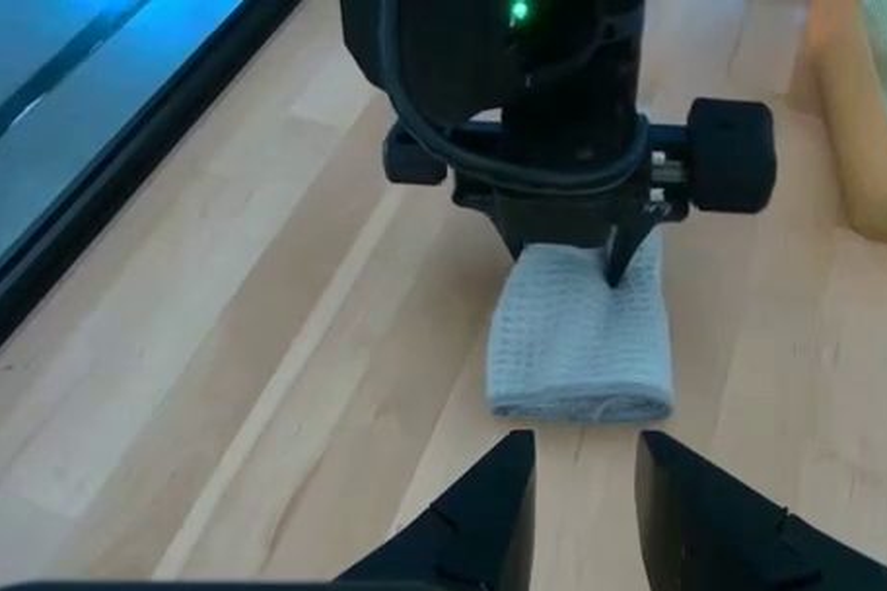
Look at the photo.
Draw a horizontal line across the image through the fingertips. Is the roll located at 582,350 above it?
Yes.
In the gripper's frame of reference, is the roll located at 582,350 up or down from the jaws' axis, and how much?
Shift 0.057 meters down.
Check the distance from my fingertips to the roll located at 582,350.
The gap is 0.229 meters.
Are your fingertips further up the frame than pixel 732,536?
Yes.
